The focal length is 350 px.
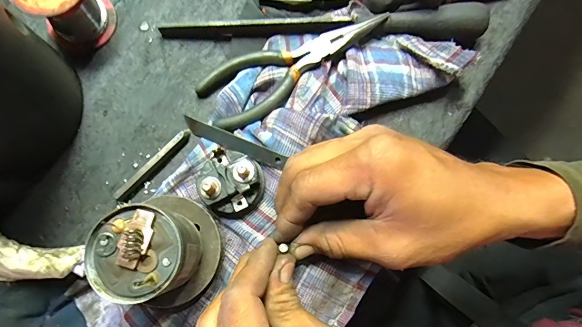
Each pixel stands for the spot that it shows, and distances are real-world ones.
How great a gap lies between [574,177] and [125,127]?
0.996 feet

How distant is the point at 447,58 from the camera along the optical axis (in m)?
0.252

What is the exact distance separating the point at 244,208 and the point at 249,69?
0.107 meters

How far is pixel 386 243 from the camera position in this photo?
0.196 meters

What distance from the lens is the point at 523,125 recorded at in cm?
142.0

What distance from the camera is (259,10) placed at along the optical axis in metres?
0.284

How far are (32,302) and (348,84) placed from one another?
0.266 m

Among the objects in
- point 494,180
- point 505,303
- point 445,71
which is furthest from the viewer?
point 505,303

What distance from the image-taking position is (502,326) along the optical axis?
408 mm

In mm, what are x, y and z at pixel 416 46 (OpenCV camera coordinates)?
(95, -89, 271)

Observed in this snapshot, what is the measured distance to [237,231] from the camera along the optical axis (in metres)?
0.252

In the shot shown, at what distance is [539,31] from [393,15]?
130.4cm

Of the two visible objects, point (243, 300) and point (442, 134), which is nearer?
point (243, 300)

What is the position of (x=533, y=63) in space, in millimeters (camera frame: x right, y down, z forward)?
(883, -367, 1325)

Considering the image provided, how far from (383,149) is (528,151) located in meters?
1.525

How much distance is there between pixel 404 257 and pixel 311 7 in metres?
0.207

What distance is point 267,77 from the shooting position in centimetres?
26.8

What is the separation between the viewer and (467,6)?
0.880ft

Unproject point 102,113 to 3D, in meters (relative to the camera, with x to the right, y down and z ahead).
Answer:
(-0.148, -0.039, 0.267)

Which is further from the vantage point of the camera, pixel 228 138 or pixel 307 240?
pixel 228 138

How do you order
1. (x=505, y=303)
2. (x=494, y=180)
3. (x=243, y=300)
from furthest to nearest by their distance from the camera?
(x=505, y=303) > (x=494, y=180) > (x=243, y=300)

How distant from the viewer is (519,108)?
1395 mm

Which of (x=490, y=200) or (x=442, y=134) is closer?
(x=490, y=200)
